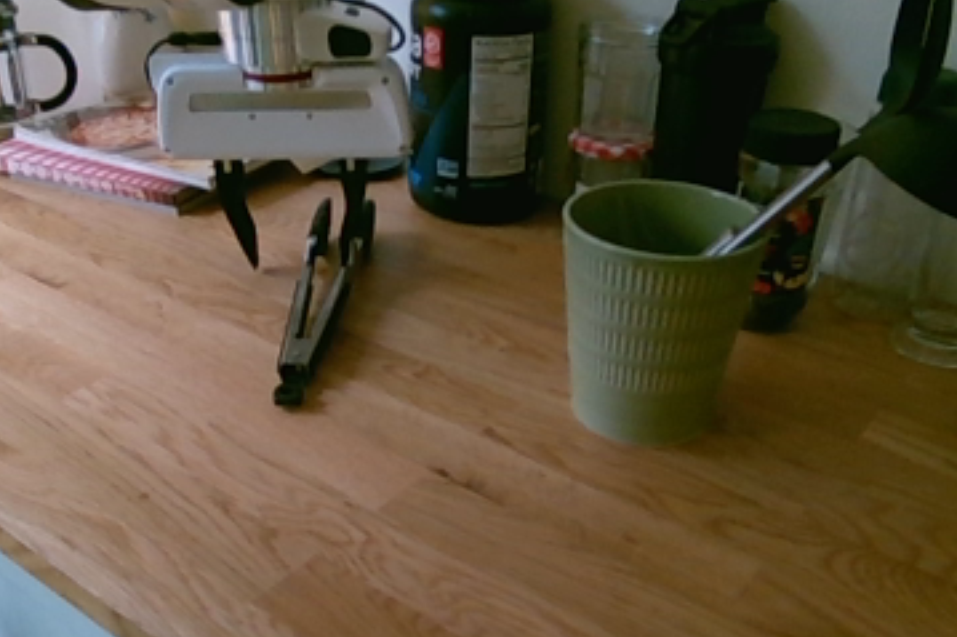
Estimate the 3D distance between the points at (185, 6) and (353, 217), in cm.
22.6
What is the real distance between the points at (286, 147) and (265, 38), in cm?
9.2
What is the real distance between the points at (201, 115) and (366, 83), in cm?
13.2
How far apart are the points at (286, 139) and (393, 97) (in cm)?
9.2
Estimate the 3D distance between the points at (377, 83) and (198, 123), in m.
0.145
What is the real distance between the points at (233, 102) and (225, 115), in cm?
1.2
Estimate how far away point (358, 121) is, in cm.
80.1
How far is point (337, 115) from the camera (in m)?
0.800
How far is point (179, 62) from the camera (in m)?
0.792
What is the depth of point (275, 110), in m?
0.802
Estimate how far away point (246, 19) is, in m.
0.744
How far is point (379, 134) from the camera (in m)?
0.805
